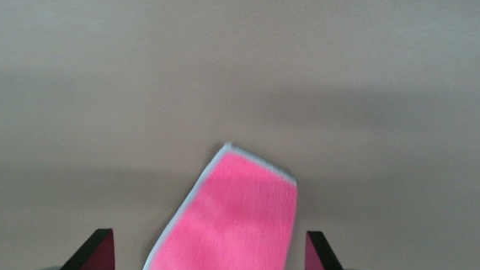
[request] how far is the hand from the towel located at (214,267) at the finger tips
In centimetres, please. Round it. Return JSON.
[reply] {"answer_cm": 13}
